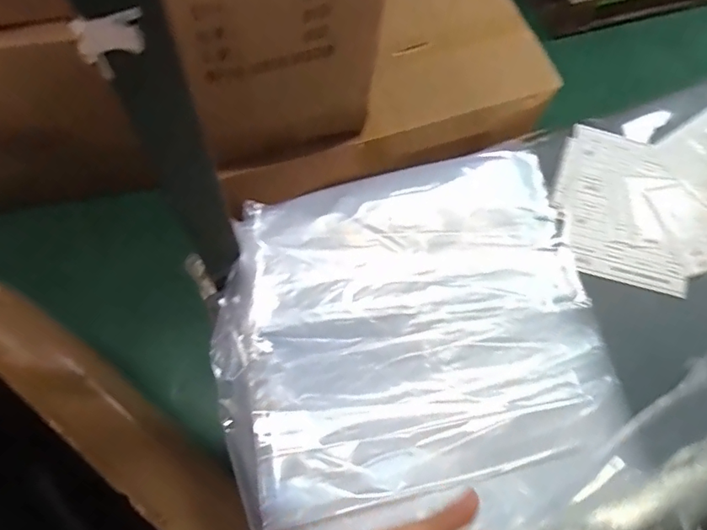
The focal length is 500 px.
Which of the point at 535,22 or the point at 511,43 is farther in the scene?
the point at 535,22

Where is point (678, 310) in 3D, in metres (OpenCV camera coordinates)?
(0.360, 0.052, 0.564)

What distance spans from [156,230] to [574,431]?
43.19 inches

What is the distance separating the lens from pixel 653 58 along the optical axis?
187.0 centimetres

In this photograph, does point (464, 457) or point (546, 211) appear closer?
point (464, 457)

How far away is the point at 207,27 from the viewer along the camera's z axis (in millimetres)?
624

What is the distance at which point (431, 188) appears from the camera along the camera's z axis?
59.1 cm

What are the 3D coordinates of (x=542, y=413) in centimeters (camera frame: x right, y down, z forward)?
(19.1, 15.1, 50.5)

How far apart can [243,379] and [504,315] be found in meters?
0.286

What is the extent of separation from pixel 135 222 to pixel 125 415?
60.8cm

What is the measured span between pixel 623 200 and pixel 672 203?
0.199ft

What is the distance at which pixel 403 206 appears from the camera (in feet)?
1.905

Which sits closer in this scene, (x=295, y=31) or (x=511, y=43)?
(x=295, y=31)

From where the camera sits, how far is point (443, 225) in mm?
572

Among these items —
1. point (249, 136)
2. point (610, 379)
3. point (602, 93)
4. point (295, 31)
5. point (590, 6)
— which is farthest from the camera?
point (602, 93)

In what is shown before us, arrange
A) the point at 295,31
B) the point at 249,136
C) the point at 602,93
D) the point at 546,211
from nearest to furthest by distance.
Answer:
the point at 546,211, the point at 295,31, the point at 249,136, the point at 602,93

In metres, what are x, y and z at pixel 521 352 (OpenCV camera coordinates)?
(0.178, 0.094, 0.531)

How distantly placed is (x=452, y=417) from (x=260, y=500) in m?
0.202

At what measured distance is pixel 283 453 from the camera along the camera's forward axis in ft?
1.505

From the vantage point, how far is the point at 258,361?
0.494m

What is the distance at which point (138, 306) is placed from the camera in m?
1.378

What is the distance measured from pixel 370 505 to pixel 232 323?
8.68 inches

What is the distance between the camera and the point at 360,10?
738mm
